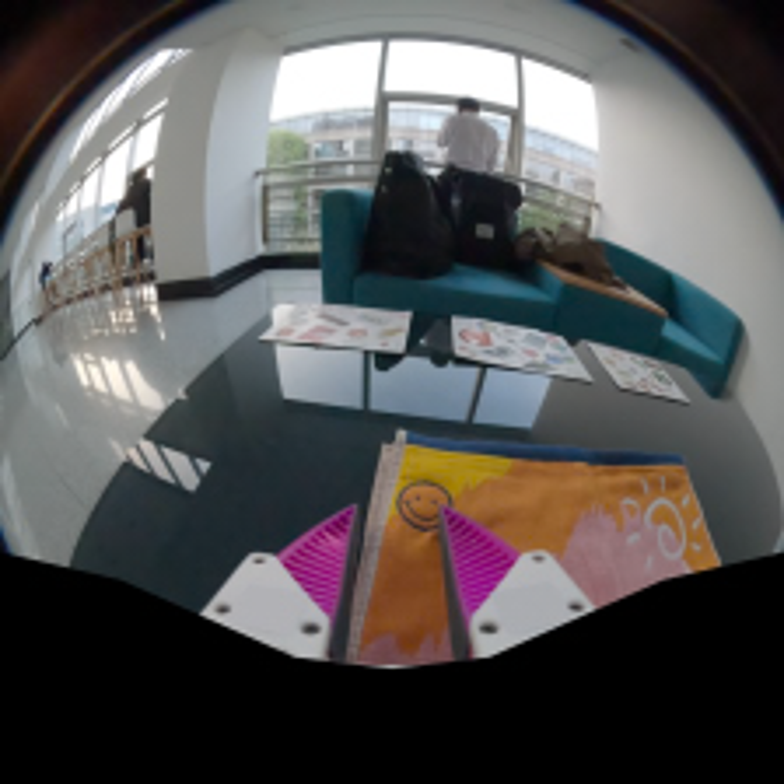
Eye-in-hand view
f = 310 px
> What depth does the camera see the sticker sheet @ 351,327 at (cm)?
About 45.1 cm from the camera.
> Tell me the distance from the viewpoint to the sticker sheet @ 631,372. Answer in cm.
About 40.7 cm.
